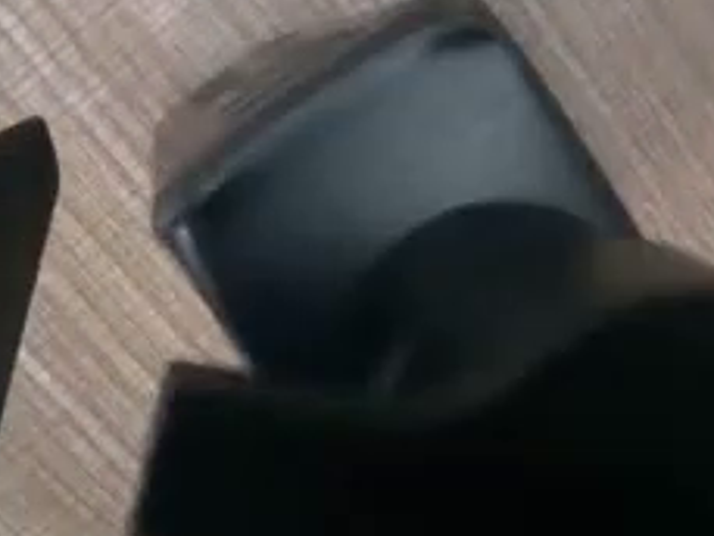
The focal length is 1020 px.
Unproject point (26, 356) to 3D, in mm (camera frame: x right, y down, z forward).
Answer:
(-57, 15, 179)

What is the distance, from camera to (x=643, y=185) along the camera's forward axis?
0.632 feet

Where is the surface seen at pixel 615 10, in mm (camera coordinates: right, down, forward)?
(48, -48, 184)

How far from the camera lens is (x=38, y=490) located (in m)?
0.185

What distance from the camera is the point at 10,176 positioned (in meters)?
0.110

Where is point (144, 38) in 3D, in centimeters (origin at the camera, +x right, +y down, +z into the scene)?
(-3.6, -3.9, 17.0)

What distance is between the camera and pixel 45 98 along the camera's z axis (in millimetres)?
169

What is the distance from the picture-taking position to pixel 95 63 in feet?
0.556

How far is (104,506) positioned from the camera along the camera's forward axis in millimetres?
188

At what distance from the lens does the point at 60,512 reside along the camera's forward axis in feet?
0.612

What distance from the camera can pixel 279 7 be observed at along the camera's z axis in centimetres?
17.3

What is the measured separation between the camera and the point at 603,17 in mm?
184
